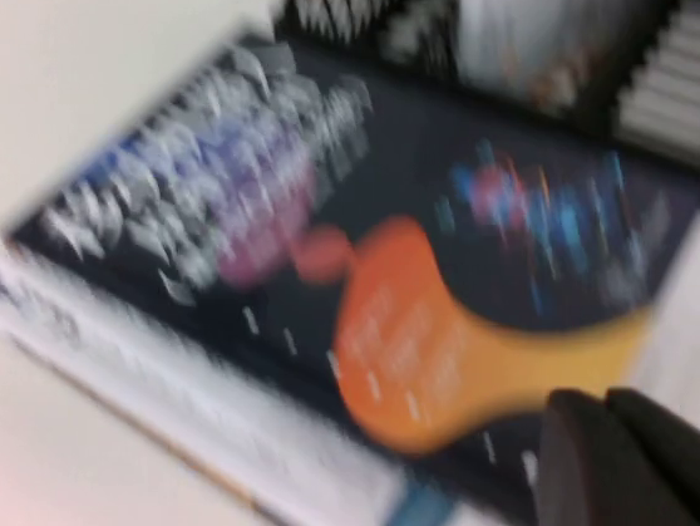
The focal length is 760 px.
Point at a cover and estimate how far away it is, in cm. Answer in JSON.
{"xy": [419, 261], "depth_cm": 30.4}
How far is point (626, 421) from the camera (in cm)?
10.2
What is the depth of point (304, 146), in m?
0.35
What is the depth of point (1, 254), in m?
0.33
